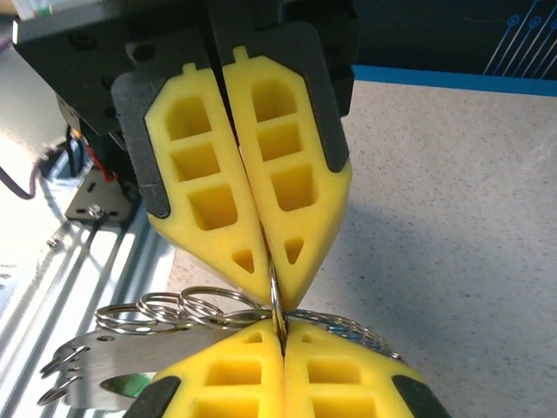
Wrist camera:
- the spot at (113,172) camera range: 0.387 m
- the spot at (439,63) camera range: 0.629 m
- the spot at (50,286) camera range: 0.314 m
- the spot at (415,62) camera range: 0.631 m
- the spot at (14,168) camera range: 0.410 m
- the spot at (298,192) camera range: 0.090 m
